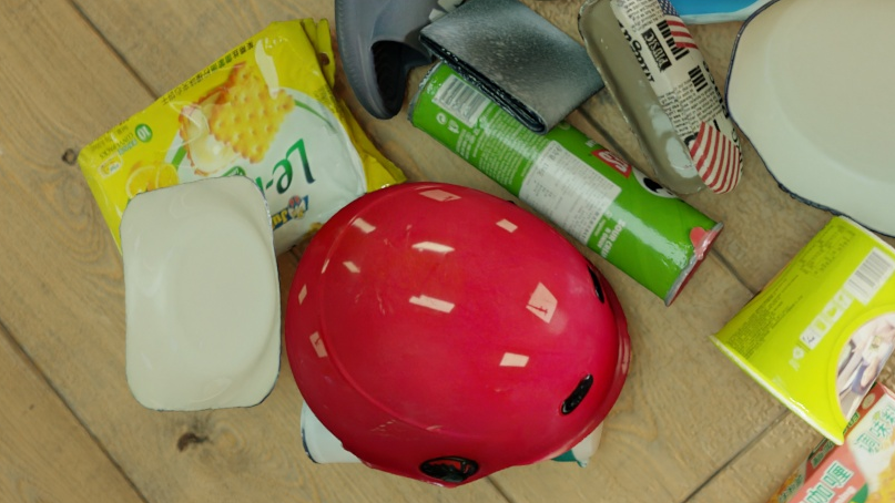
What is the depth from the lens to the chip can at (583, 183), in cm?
73.8
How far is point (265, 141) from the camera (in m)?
0.77
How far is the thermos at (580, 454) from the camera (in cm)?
76.3
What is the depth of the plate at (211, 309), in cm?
73.6
